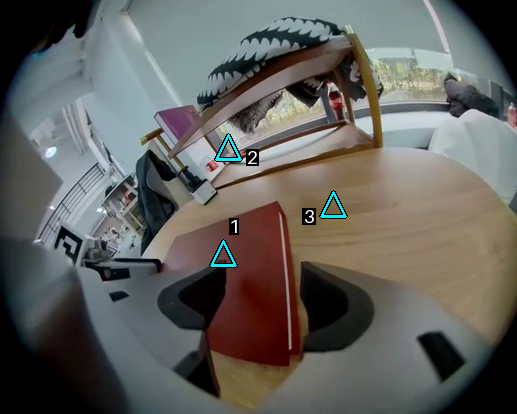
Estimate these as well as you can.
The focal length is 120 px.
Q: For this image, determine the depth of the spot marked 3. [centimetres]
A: 16.0 centimeters
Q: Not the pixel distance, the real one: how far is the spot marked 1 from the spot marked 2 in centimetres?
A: 113.7 centimeters
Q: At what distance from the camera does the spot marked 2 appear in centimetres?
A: 107.4 centimeters
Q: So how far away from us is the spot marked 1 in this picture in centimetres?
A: 14.9 centimeters
